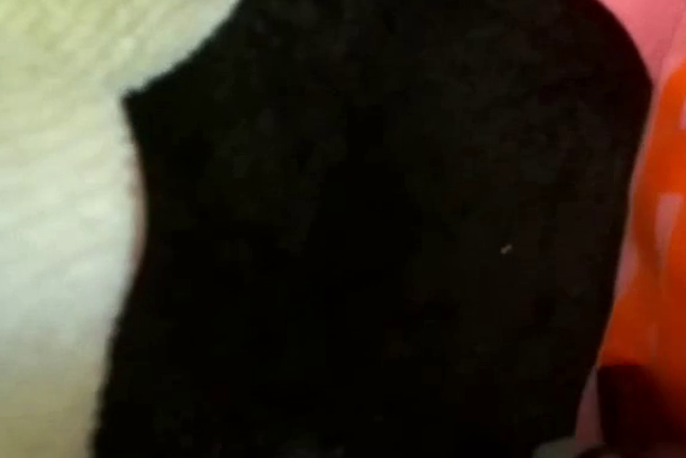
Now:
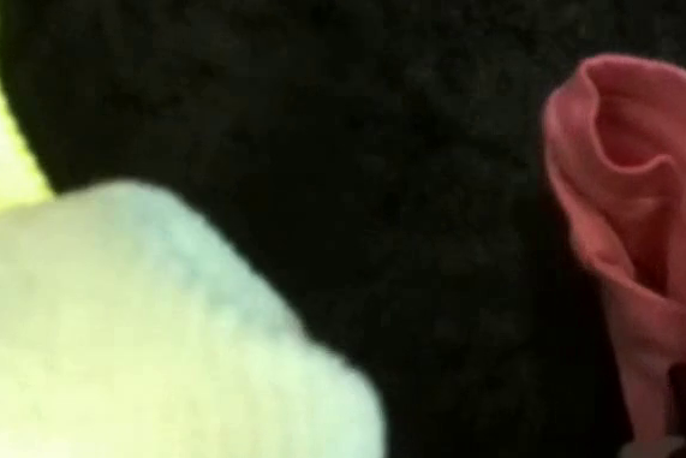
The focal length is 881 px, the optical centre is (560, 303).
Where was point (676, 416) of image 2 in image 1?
on the gripper
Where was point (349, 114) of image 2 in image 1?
out of view
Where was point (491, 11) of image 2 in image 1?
out of view
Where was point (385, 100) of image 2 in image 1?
out of view
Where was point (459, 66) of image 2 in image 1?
out of view
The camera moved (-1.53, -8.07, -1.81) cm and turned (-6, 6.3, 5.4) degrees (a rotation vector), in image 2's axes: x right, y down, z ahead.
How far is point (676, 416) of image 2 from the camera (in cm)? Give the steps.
Same point in image 1: it moves with the camera, so can't triangulate
Estimated depth: about 14.7 cm
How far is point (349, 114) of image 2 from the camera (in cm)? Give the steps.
Same point in image 1: out of view, so can't triangulate
Estimated depth: about 19.4 cm
